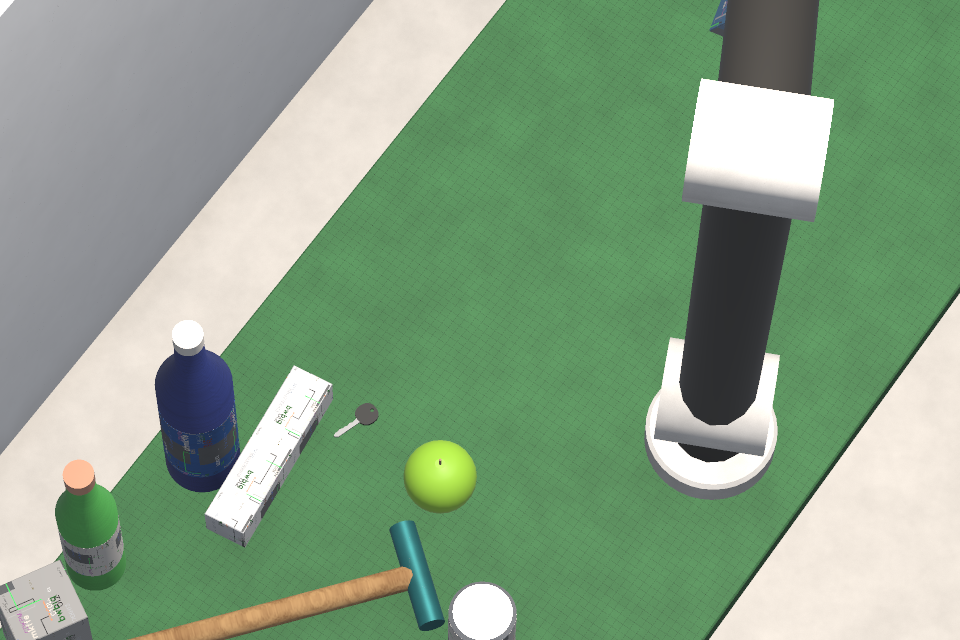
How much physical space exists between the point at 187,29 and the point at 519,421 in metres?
0.678

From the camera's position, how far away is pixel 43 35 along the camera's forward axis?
415.1cm

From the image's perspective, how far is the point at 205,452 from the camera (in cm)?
400.0

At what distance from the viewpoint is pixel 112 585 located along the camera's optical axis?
4048 mm

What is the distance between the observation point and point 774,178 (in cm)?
328.8

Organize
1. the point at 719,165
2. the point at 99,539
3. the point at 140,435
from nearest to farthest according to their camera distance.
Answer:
the point at 719,165 < the point at 99,539 < the point at 140,435

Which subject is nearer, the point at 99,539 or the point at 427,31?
the point at 99,539

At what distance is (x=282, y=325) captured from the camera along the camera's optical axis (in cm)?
417.1

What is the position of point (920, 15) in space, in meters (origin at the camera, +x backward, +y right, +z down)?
(-4.334, 0.471, -0.326)

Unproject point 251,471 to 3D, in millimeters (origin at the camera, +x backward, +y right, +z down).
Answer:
(-4059, -229, 152)

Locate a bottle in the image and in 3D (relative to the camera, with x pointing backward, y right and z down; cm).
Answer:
(89, 529), at (-391.1, -37.7, 20.2)

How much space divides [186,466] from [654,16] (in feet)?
2.403

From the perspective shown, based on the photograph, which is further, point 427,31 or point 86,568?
point 427,31

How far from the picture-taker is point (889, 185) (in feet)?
13.936

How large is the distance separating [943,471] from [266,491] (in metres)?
1.047

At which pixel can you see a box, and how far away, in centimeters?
(269, 456), 406.6 centimeters

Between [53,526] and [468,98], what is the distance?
2.660ft

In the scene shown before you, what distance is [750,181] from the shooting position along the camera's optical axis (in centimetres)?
329.2

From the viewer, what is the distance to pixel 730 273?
11.571 feet
